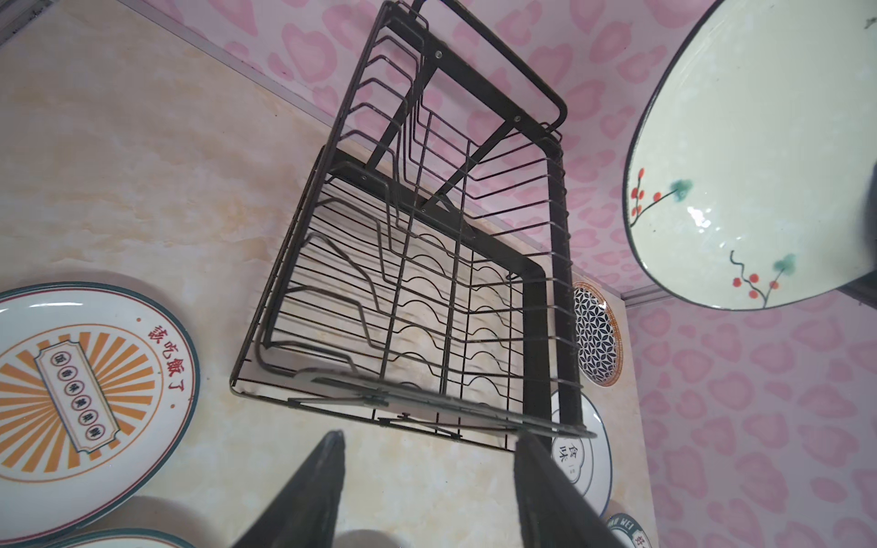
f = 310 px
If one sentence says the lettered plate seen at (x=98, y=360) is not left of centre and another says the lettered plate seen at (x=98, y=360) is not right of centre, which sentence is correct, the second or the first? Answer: the second
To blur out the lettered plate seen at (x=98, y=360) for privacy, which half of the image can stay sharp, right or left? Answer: right
